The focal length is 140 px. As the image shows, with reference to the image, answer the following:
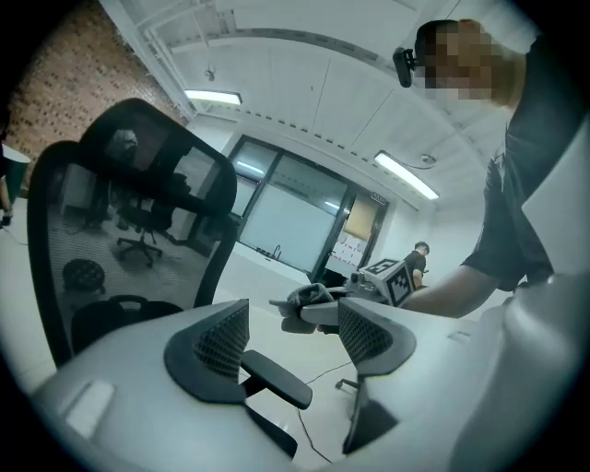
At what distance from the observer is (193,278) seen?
32.7 cm

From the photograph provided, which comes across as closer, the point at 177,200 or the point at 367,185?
the point at 177,200

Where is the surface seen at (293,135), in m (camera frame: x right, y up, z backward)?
(-0.023, 1.848, -2.350)

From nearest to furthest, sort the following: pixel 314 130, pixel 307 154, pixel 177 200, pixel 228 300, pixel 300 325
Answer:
pixel 300 325, pixel 177 200, pixel 228 300, pixel 314 130, pixel 307 154

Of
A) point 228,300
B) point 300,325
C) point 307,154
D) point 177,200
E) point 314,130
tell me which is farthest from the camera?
point 307,154

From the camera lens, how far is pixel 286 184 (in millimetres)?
2765

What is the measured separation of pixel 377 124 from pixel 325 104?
802 millimetres

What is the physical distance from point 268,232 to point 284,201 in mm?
699

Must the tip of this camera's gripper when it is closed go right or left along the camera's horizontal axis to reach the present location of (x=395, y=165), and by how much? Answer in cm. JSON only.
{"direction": "right", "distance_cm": 134.9}

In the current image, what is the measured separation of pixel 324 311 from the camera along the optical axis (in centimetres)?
17.5

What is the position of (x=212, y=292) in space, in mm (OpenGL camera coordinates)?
(-255, -187, -375)

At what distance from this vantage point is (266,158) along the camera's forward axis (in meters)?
2.78

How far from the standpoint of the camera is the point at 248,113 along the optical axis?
91.17 inches

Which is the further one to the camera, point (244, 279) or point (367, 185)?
point (367, 185)

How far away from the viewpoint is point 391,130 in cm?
147.1

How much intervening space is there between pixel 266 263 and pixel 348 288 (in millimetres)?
1946

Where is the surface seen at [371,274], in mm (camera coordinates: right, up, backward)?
(129, -70, -211)

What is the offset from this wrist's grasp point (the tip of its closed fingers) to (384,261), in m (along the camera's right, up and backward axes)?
(0.162, -0.002, -0.124)

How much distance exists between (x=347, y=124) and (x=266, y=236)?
2403mm

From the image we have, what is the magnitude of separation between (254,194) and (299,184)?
927mm

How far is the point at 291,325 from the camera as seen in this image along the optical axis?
0.19 metres

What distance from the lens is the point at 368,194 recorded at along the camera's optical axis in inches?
110.64

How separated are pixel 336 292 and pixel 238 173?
3.12 m

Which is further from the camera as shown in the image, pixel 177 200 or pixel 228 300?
pixel 228 300

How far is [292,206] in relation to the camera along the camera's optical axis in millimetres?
2738

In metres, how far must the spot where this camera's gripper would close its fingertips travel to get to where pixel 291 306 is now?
0.09

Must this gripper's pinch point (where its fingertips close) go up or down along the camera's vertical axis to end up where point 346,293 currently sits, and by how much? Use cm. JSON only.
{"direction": "down", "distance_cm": 5.6}
